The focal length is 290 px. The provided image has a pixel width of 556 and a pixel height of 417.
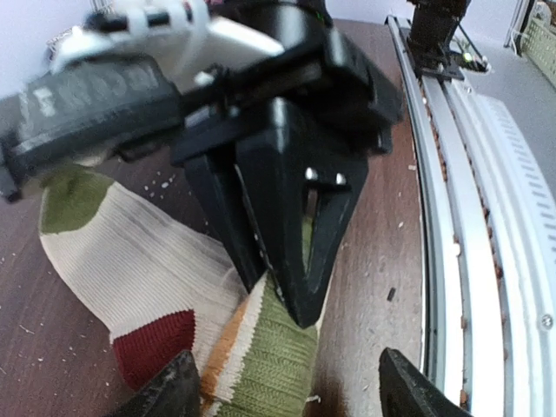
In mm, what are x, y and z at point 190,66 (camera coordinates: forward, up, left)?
(80, 47, 30)

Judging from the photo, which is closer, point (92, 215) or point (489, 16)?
point (92, 215)

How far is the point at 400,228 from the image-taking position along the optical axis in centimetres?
17.7

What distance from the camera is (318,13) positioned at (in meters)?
0.109

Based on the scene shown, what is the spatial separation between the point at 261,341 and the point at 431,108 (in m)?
0.281

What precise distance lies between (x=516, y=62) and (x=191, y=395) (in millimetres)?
662

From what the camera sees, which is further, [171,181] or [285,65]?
[171,181]

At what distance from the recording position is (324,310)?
0.481 feet

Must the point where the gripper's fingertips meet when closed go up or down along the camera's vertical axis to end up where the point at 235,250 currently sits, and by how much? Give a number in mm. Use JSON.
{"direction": "up", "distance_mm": 38}

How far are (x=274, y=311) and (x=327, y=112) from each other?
75 mm

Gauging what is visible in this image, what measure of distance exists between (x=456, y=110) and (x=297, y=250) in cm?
27.1

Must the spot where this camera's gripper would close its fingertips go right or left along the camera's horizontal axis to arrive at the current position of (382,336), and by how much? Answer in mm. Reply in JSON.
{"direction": "right", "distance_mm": 49}

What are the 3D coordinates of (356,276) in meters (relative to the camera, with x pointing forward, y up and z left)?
(0.159, -0.034, -0.040)

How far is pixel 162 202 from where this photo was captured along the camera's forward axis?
7.70 inches

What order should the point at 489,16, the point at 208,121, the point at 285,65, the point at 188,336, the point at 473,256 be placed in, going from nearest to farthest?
1. the point at 285,65
2. the point at 208,121
3. the point at 188,336
4. the point at 473,256
5. the point at 489,16

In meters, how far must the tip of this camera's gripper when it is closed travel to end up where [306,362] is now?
0.012

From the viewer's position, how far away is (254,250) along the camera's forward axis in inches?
4.82

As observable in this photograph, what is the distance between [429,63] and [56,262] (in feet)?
1.466

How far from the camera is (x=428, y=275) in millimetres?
157

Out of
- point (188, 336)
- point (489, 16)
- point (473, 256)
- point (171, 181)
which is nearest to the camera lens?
point (188, 336)

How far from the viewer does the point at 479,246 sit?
0.540ft

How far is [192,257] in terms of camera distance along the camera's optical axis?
16.5cm

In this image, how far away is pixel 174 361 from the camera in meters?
0.079

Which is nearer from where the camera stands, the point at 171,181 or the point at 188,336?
the point at 188,336

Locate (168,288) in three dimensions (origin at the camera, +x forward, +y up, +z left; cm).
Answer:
(15.3, -4.1, 6.6)

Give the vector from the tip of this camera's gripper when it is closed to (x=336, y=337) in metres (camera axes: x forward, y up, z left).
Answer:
(0.045, -0.009, -0.025)

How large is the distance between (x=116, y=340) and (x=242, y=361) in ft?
0.280
